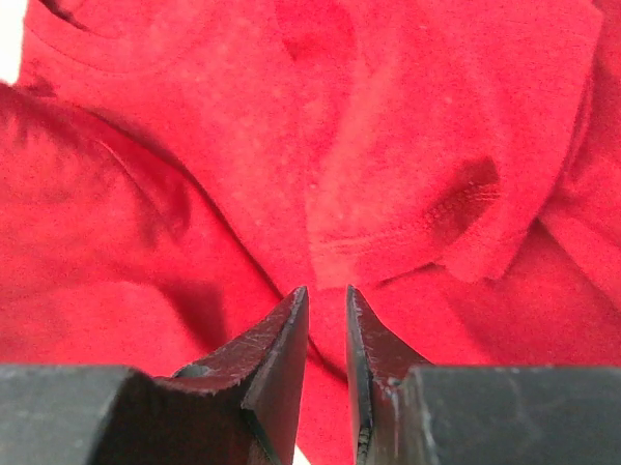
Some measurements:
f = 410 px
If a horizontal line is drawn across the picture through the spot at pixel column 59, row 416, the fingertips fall above it.
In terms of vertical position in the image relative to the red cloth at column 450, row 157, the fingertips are further down.
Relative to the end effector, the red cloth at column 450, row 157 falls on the right.
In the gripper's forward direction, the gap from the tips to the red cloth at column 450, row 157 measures 4.2 centimeters.
